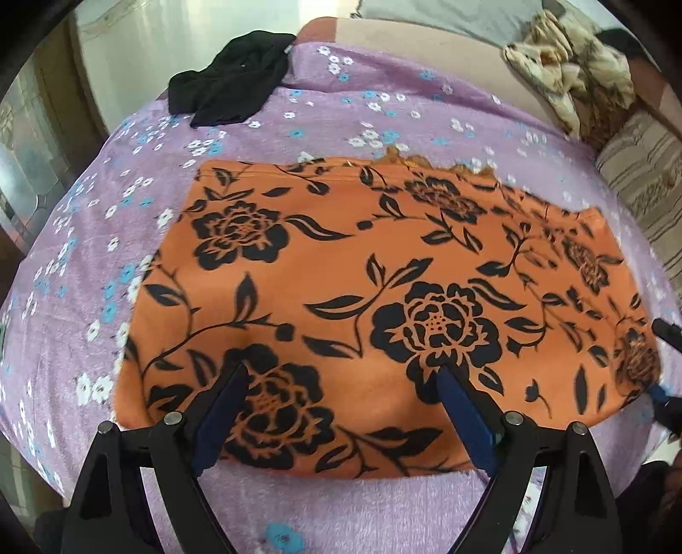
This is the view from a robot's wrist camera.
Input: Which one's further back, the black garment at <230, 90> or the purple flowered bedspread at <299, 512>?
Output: The black garment.
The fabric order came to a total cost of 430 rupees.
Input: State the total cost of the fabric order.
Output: The fabric order cost 430 rupees in total.
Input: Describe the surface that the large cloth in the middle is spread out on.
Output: It is spread out on a bed-like surface covered with a purple sheet with white and blue flowers.
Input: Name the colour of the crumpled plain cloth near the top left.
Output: The crumpled plain cloth is black.
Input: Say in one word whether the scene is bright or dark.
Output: Bright
